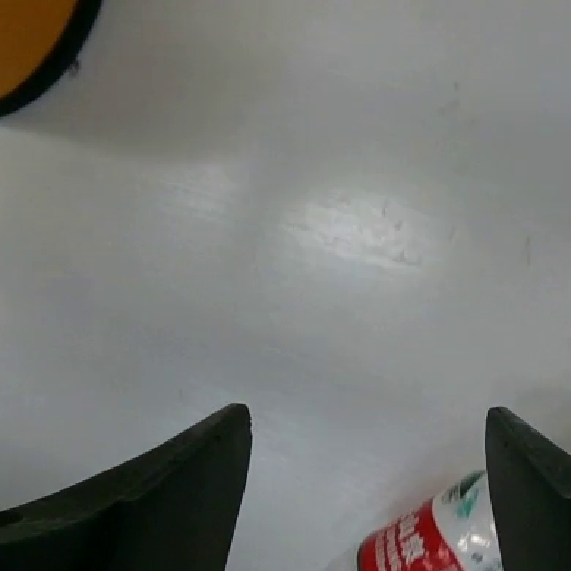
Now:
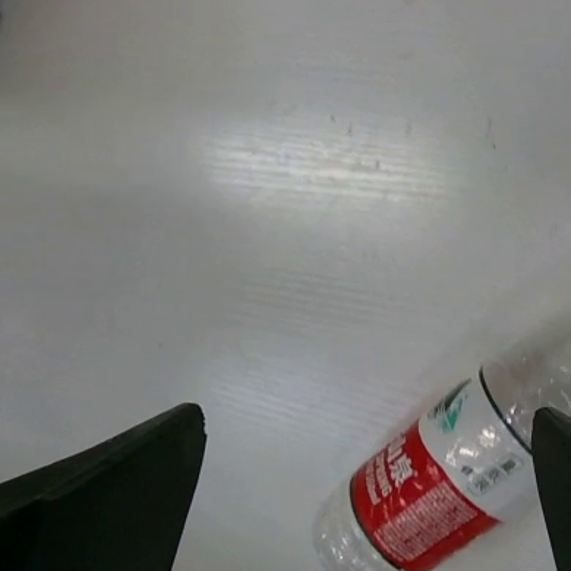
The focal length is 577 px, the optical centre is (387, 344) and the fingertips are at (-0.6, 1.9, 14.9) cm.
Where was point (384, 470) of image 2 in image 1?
[394, 546]
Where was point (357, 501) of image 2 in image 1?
out of view
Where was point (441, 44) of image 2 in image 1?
[491, 167]
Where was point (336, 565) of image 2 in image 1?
out of view
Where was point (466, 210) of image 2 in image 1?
[496, 314]
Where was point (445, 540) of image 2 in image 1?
out of view
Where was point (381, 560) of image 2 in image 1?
out of view
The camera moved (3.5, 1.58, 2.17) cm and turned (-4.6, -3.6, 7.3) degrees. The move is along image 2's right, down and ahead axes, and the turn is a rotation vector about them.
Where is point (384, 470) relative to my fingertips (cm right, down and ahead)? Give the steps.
In image 1: (394, 546)
Lens distortion: small
With the camera's turn undone = (394, 546) rotated by (4.6, 3.6, -7.3) degrees = (452, 491)
Shift in x = 452 - 384 = 68 px
Pixels from centre = 452 - 387 = 65 px
Depth = (focal length * move right - pixels from centre * move ahead) / shift = (577 * 3.5 - 65 * 2.17) / 68 = (2019.5 - 141.05) / 68 = 1878.45 / 68 = 27.6 cm
Right of the camera = (x - centre x) * depth / focal length = (384 - 387) * 27.6 / 577 = -0.1 cm
Down from the camera = (y - centre y) * depth / focal length = (470 - 344) * 27.6 / 577 = 6.0 cm
From the fingertips = (right, down, depth) - fingertips = (-0.1, 6.0, 27.6) - (-0.6, 1.9, 14.9) = (0.5, 4.1, 12.7) cm
If I closed now, would that point be between the fingertips? no
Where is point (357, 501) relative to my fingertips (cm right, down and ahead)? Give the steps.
In image 1: out of view, so can't triangulate
Depth by eye ~ 27.8 cm
Right of the camera = (x - centre x) * depth / focal length = (357 - 387) * 27.8 / 577 = -1.4 cm
Down from the camera = (y - centre y) * depth / focal length = (501 - 344) * 27.8 / 577 = 7.6 cm
From the fingertips = (right, down, depth) - fingertips = (-1.4, 7.6, 27.8) - (-0.6, 1.9, 14.9) = (-0.8, 5.7, 12.9) cm
If I closed now, would that point be between the fingertips? no
